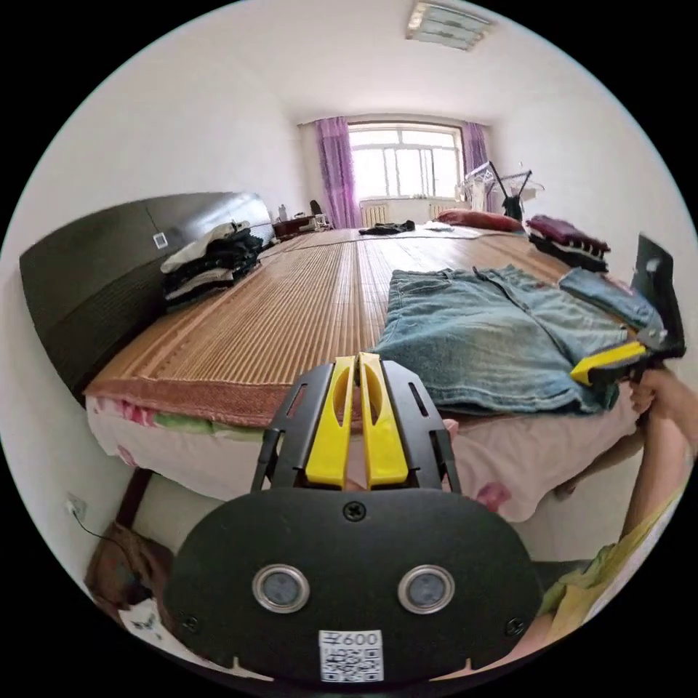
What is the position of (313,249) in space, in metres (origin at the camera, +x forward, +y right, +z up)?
(1.594, -0.343, 0.919)

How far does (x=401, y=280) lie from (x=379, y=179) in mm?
7139

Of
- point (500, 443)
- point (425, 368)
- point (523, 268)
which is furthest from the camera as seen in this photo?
point (523, 268)

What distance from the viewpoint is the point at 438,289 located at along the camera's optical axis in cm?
63.0

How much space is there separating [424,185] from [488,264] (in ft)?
22.884

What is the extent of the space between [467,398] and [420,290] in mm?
434

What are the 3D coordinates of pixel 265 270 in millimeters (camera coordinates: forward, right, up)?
(1248, -592, 588)

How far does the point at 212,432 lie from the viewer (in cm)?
34.0

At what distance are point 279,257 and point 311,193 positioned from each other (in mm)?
5683

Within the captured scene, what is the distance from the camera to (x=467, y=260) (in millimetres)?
982

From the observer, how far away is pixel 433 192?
17.468 ft

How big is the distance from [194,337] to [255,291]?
0.388 m

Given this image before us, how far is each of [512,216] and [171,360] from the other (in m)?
6.030

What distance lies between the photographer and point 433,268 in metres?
0.893

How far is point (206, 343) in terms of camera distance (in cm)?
58.7

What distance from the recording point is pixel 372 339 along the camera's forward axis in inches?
19.79

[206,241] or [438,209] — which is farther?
[438,209]

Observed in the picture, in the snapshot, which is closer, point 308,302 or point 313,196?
point 308,302

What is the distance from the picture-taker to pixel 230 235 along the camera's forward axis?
1.014 metres

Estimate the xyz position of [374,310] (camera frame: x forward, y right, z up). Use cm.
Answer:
(62.1, 6.4, 14.5)

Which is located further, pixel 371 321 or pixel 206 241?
pixel 206 241

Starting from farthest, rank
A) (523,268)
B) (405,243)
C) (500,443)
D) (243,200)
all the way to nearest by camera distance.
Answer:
(243,200) → (405,243) → (523,268) → (500,443)

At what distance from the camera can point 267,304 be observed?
76.3 centimetres
